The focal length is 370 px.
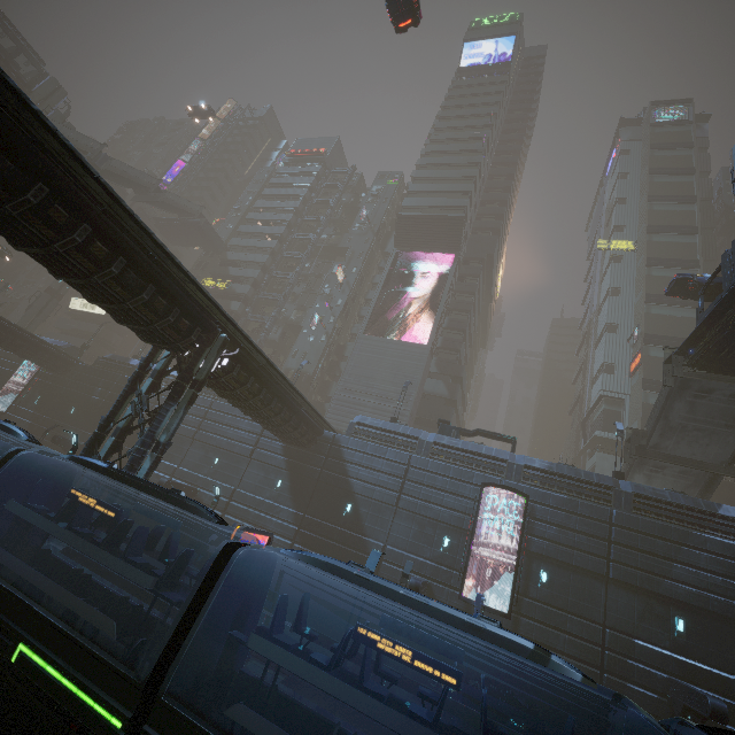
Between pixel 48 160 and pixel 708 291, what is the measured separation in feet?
111

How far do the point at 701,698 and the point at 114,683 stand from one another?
21044mm

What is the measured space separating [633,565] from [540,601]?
5.24 m

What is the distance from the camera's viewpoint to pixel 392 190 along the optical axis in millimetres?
60438

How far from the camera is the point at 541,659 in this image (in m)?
6.45

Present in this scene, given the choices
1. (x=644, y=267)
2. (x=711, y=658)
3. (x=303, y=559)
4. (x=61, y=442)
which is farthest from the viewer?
(x=644, y=267)

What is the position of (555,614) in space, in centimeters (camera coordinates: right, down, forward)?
(991, 1306, 1939)

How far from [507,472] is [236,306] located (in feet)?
138

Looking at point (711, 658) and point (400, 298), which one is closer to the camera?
point (711, 658)

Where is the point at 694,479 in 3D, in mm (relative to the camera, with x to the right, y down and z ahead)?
(22866, 7836, 25719)

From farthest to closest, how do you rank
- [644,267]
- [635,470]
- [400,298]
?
[400,298], [644,267], [635,470]

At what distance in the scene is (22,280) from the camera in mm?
78875

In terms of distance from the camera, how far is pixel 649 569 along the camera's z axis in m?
19.4

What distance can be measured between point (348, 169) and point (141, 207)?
3530cm

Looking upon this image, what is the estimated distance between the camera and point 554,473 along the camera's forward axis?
76.1ft

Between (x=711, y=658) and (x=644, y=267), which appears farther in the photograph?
(x=644, y=267)

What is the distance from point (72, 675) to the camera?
7.18 metres

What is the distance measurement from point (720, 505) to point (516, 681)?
14910 millimetres

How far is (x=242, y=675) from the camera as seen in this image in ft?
28.6

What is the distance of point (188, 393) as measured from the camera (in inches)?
645

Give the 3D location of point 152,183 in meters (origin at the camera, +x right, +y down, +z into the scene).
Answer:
(-27.92, -23.90, 47.66)

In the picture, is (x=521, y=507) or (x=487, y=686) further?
(x=521, y=507)

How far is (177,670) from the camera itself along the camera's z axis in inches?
269
